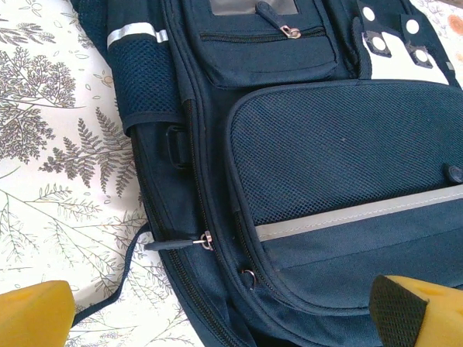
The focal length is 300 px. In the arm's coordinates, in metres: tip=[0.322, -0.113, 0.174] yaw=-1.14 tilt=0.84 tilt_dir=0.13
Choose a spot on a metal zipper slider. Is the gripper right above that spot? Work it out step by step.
Metal zipper slider: at (265, 10)
Where the gripper would land: (159, 289)
Error right in the image ≈ 0.066 m
Error up in the image ≈ 0.220 m
Image right, in the arm's axes = (cos(yaw), sin(yaw)) = (cos(-1.14), sin(-1.14)) = (0.418, -0.909)
Image up, in the arm's axes = (-sin(yaw), cos(yaw)) = (0.909, 0.418)
Move = error right × image right + error up × image up = 0.066 × (0.418, -0.909) + 0.220 × (0.909, 0.418) = (0.228, 0.032) m
New position = tip + move = (0.322, -0.113) + (0.228, 0.032) = (0.550, -0.081) m
Distance to move = √(0.228² + 0.032²) = 0.230 m
Lined up (within 0.02 m)? 0.230 ≥ 0.02, so no
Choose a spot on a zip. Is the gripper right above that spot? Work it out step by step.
Zip: at (319, 30)
Where the gripper would land: (159, 289)
Error right in the image ≈ 0.111 m
Error up in the image ≈ 0.206 m
Image right, in the arm's axes = (cos(yaw), sin(yaw)) = (cos(-1.14), sin(-1.14)) = (0.418, -0.909)
Image up, in the arm's axes = (-sin(yaw), cos(yaw)) = (0.909, 0.418)
Move = error right × image right + error up × image up = 0.111 × (0.418, -0.909) + 0.206 × (0.909, 0.418) = (0.234, -0.015) m
New position = tip + move = (0.322, -0.113) + (0.234, -0.015) = (0.556, -0.128) m
Distance to move = √(0.234² + (-0.015)²) = 0.234 m
Lined up (within 0.02 m)? 0.234 ≥ 0.02, so no
